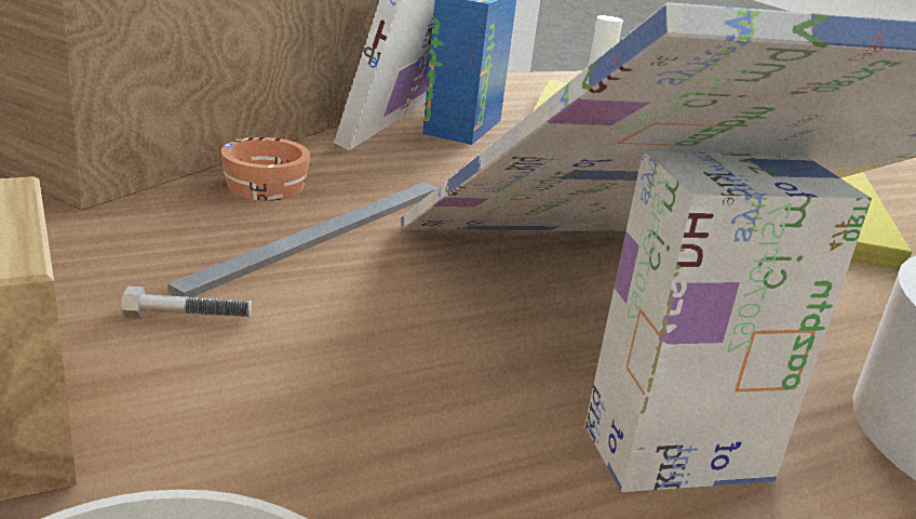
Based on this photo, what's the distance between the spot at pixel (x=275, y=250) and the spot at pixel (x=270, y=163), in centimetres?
8.9
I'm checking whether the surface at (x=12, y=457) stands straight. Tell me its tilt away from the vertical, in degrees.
0
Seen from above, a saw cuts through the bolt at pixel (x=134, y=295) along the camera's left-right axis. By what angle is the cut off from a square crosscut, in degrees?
83
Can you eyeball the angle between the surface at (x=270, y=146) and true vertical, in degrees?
6
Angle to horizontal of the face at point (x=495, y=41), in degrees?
90
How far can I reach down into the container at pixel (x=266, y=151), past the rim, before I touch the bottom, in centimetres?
1.5
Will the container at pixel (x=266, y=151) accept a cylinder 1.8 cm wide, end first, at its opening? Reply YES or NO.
YES
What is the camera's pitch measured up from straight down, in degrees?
64
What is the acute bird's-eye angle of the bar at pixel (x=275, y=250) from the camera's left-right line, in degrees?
54
